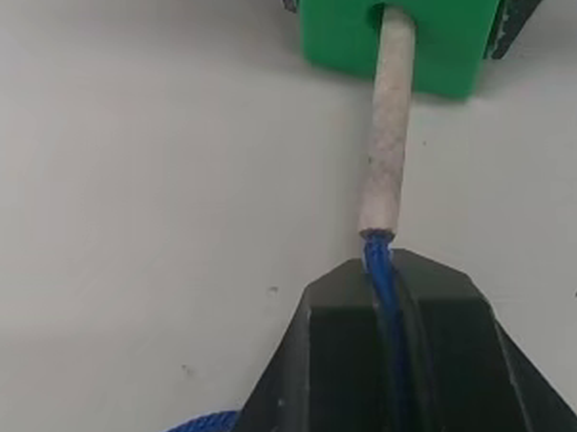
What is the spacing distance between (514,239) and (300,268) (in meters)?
0.031

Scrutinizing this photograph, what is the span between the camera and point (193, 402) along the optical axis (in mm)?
96

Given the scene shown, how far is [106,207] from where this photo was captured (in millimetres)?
113

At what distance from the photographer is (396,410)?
2.60 inches

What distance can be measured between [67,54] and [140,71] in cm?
1.4

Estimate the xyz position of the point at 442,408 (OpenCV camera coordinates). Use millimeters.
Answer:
(13, 16, 64)

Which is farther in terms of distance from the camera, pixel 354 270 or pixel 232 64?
pixel 232 64

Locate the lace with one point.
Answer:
(383,136)

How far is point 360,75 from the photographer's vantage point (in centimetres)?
12.1

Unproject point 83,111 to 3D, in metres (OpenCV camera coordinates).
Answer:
(-0.033, -0.017, 0.122)

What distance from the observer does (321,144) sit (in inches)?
4.57

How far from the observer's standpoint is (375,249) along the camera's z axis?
9.3 cm

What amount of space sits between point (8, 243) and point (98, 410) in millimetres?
30

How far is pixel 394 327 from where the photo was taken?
75 millimetres

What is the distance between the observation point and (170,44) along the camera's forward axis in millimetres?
128

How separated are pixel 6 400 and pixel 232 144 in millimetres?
48
